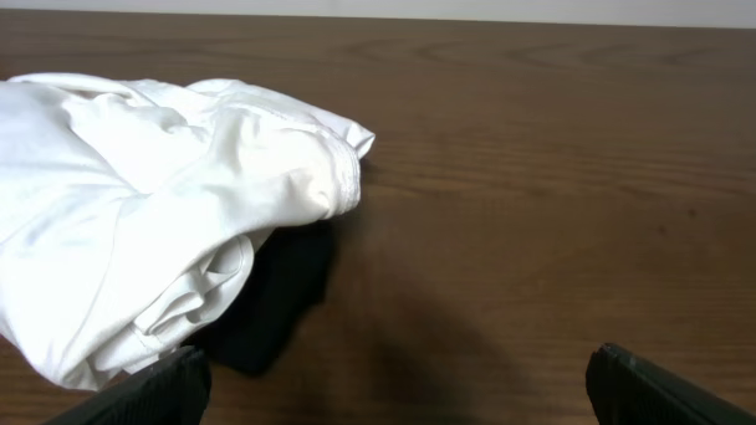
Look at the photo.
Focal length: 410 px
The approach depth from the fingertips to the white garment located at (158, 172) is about 13.1 cm.
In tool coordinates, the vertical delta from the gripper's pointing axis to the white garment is 0.4 cm up.
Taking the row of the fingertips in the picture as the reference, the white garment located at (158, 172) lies above it.
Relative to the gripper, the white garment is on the left.
